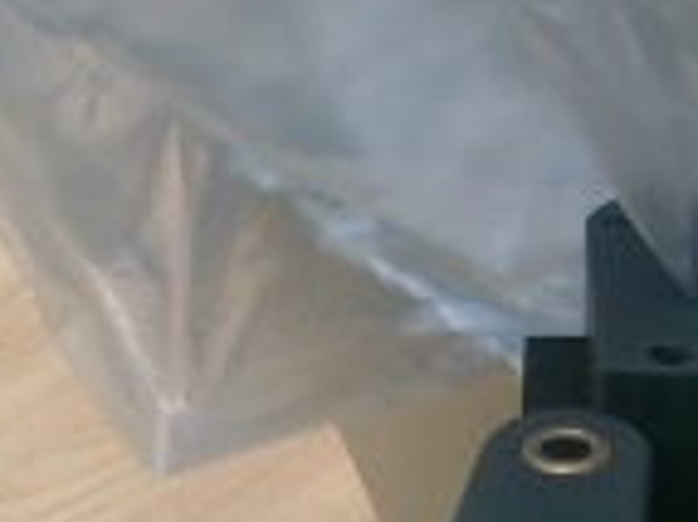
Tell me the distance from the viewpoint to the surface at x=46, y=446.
In this image, the depth of the surface at x=46, y=446 is roughly 319 mm.

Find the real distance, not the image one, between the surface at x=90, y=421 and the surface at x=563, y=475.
The surface at x=90, y=421 and the surface at x=563, y=475 are 268 mm apart.

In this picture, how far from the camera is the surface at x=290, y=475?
From where the picture was taken, the surface at x=290, y=475 is about 295 mm away.

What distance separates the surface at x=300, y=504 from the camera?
Relative to the camera, the surface at x=300, y=504 sits at a depth of 290 mm.

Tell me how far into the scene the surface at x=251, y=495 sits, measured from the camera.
The z-distance from the camera to the surface at x=251, y=495 is 294 mm.

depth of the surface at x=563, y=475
The surface at x=563, y=475 is at a depth of 70 mm.

